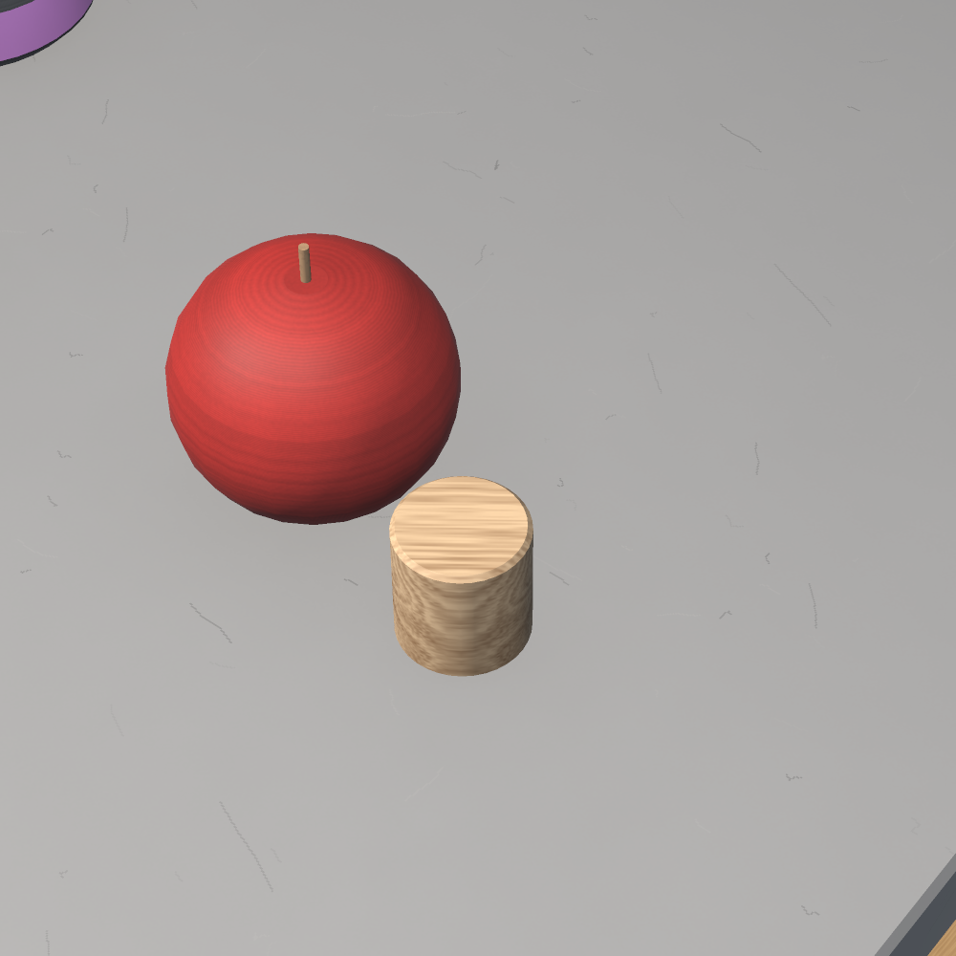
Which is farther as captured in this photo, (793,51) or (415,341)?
(793,51)

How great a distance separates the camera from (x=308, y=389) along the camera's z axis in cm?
61.5

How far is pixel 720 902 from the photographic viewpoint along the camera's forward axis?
58.5 centimetres

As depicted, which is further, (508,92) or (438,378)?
(508,92)

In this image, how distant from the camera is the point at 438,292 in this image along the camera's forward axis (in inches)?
28.22

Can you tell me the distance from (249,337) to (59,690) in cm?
9.3

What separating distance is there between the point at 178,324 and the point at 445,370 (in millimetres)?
65

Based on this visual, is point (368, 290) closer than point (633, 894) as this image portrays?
No

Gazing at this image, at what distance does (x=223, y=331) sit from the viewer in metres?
0.622

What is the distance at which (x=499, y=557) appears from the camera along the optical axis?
23.86 inches

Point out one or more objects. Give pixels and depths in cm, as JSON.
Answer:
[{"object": "cylinder", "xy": [462, 575], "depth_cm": 60.3}]

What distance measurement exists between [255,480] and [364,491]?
26 millimetres

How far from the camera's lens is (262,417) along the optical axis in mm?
617

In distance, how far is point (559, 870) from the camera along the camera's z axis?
59.1 cm

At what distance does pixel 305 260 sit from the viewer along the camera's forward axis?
2.032 ft

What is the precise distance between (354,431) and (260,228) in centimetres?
13.3

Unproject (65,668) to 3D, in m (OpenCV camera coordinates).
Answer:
(-0.096, 0.045, 0.631)

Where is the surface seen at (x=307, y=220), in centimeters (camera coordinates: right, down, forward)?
(-4.6, -7.0, 73.7)
